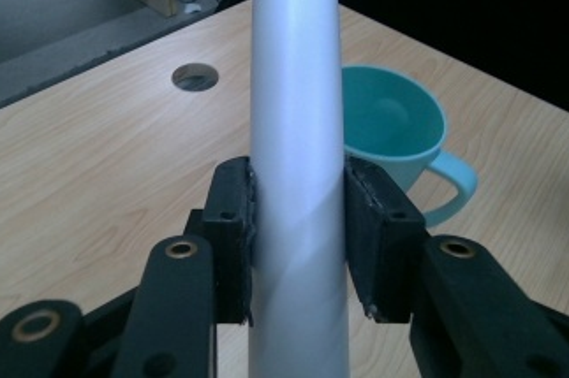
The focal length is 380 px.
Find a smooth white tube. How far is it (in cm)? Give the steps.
Pixel: (300, 329)
Opposite edges: (254, 167), (342, 167)
Apparent size = 342 - 254 = 88 px
Real size ≈ 2.2 cm
Distance = focal length * real size / apparent size = 380 * 2.2 / 88 = 9.5 cm
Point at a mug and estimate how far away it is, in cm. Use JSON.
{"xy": [393, 115], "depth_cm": 26.6}
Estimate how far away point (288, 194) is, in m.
0.091
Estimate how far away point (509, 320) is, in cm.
5.3
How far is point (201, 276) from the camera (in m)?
0.063
